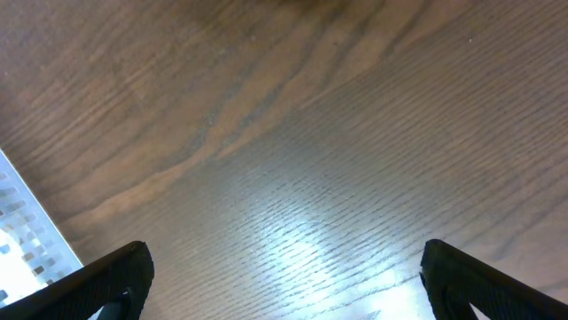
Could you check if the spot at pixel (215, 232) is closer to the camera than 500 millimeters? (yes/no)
Yes.
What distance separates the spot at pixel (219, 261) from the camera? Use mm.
251
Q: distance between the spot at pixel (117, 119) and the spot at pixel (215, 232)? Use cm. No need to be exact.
12
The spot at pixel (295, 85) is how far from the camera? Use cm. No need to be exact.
21
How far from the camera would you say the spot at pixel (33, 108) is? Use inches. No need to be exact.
9
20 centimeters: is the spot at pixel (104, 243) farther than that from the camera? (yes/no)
Yes.
